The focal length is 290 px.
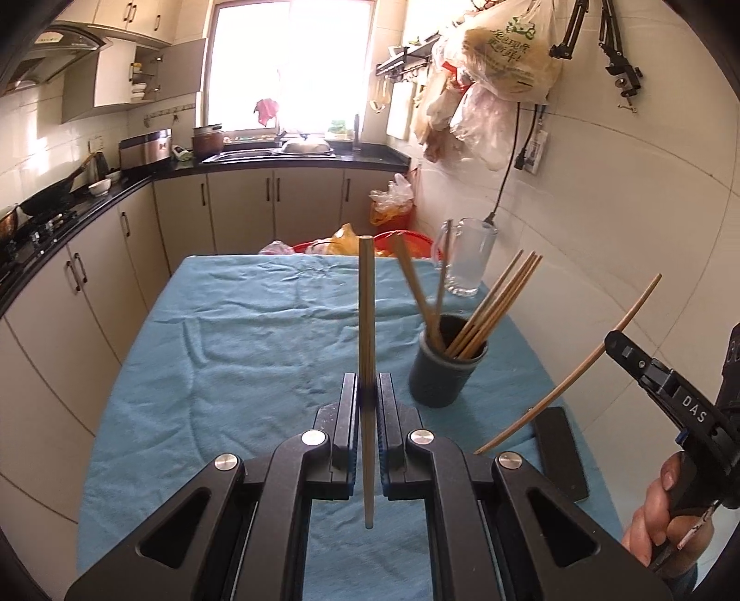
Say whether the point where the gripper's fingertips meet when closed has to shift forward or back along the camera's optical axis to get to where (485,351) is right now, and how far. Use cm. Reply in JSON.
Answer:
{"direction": "forward", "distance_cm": 17.9}

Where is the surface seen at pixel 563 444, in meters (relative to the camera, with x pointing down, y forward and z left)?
(0.193, 0.297, -0.276)

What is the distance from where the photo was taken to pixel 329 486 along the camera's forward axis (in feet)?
0.22

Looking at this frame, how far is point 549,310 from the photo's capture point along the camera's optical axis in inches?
21.67

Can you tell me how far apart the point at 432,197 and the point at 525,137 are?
0.60 metres

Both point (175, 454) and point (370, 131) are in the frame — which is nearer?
point (175, 454)

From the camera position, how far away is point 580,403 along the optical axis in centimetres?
44.0

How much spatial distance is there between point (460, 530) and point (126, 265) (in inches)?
59.37

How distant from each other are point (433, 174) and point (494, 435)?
1.08 m

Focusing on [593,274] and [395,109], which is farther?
[395,109]

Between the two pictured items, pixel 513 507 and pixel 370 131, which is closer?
pixel 513 507

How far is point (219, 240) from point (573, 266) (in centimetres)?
161.9

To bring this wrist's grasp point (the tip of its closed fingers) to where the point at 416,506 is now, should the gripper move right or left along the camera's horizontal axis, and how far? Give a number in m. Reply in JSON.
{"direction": "right", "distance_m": 0.052}

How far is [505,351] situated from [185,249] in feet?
5.54

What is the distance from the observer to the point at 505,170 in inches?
25.26

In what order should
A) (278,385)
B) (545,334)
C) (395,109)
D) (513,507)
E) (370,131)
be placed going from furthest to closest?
(370,131)
(395,109)
(545,334)
(278,385)
(513,507)

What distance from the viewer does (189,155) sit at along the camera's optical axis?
136.8 centimetres

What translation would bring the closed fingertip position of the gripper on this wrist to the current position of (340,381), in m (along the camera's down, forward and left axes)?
(0.063, 0.239, 0.036)

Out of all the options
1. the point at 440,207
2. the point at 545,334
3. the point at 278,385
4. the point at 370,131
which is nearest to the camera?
the point at 278,385

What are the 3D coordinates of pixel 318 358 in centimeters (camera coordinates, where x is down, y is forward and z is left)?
(7.1, 39.6, 7.0)

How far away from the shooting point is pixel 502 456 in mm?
65

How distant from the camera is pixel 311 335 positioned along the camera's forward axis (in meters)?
0.43

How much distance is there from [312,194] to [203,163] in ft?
2.15

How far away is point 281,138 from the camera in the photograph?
1445 millimetres

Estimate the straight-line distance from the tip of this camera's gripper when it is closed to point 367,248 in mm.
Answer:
62

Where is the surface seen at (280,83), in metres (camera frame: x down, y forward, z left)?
(-1.510, 1.399, 0.585)

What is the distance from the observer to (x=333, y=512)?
232 millimetres
